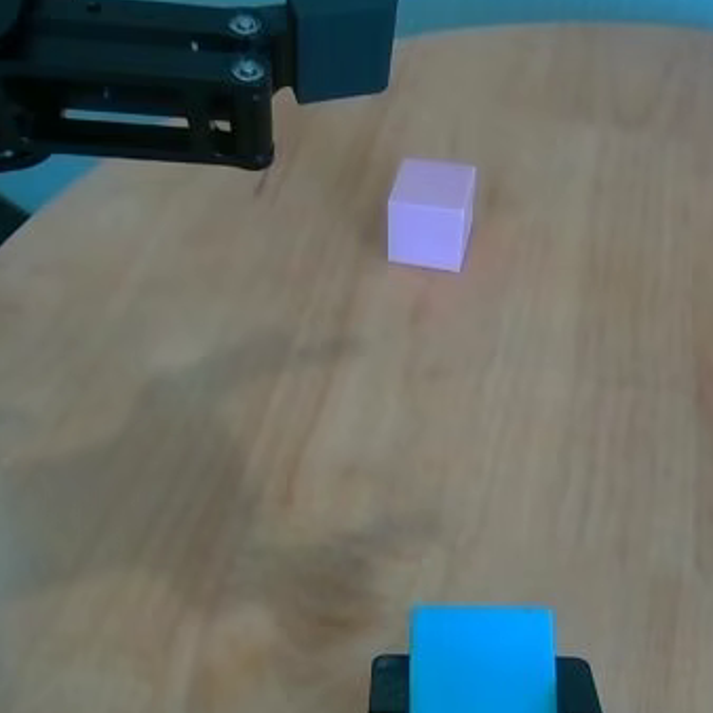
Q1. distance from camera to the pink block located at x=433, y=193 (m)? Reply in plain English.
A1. The camera sees the pink block located at x=433, y=193 at a depth of 0.323 meters.

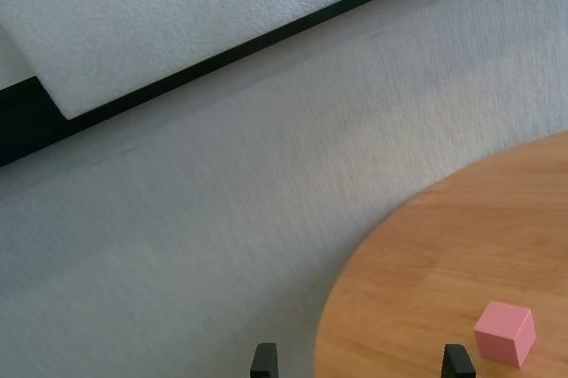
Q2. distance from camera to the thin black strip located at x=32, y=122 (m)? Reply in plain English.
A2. The camera sees the thin black strip located at x=32, y=122 at a depth of 0.371 meters.

